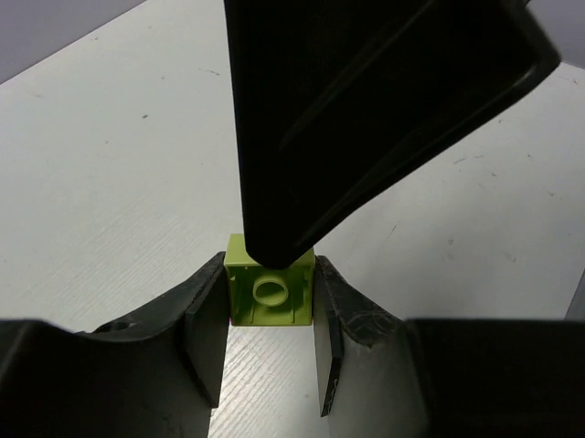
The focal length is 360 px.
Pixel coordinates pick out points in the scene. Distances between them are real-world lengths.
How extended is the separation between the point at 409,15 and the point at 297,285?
0.298ft

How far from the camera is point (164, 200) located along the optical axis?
0.376m

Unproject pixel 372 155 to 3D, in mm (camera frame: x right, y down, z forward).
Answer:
(21, -16, 85)

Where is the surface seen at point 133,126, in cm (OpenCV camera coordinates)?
(-18.5, -11.7, 43.5)

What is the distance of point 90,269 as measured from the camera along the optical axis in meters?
0.338

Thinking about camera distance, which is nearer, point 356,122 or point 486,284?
point 356,122

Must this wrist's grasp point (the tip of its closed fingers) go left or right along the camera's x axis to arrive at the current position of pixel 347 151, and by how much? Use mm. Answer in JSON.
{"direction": "right", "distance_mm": 20}

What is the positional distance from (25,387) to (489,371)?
1.73 inches

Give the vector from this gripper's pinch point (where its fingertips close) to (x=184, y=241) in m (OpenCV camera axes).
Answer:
(-0.093, 0.002, 0.200)

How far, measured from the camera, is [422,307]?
1.000ft

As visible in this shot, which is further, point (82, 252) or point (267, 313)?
point (82, 252)

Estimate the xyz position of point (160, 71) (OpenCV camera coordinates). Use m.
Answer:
(-0.171, -0.207, 0.488)

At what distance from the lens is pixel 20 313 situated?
1.045 ft

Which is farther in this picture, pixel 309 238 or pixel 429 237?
pixel 429 237

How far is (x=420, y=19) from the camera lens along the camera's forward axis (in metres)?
0.069

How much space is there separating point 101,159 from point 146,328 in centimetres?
39.6

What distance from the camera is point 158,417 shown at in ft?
0.223

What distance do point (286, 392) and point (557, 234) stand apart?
0.288 metres

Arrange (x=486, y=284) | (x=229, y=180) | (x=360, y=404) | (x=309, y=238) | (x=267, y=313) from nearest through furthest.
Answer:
1. (x=360, y=404)
2. (x=309, y=238)
3. (x=267, y=313)
4. (x=486, y=284)
5. (x=229, y=180)

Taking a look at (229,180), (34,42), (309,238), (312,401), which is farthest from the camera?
(34,42)

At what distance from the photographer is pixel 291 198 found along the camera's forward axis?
0.302ft

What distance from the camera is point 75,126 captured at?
1.444 ft

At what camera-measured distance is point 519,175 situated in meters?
0.371

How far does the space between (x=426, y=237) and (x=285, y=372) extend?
178 mm

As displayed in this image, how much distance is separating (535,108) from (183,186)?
1.372ft

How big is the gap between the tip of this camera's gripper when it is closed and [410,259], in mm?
216

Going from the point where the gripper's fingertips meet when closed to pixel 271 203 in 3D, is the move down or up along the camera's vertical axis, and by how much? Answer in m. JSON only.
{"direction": "up", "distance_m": 0.022}
